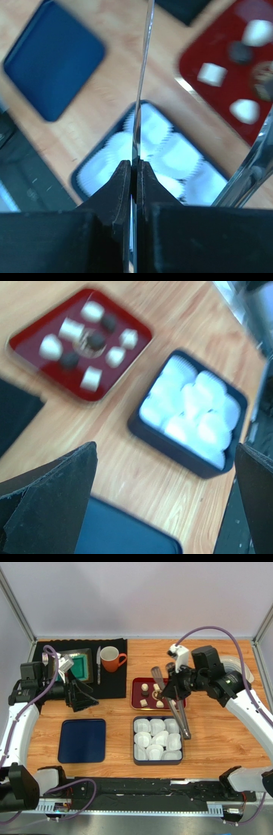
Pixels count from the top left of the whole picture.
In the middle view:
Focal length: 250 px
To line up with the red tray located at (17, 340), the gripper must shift left.
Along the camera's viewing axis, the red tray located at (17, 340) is 14.8 inches out.
